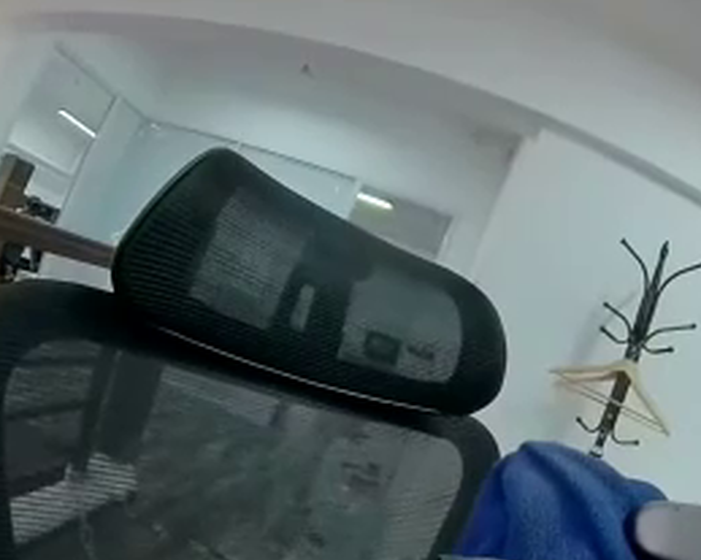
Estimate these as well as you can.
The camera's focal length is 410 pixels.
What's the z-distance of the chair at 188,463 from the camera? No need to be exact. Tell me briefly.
Roughly 295 mm from the viewpoint.

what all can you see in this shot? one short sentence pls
A black office chair, a coat rack with a hanger on it, some blue fabric, and white walls with windows.

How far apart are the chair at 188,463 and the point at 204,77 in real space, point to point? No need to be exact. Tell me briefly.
4034 mm or so.

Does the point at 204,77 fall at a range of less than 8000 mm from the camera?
yes

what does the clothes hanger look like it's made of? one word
Wood

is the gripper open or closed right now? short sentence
I can't tell, since the gripper's jaws aren't clearly visible in this view.

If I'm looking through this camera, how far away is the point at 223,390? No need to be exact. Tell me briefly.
It's 318 mm away.

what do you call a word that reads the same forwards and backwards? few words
A palindrome

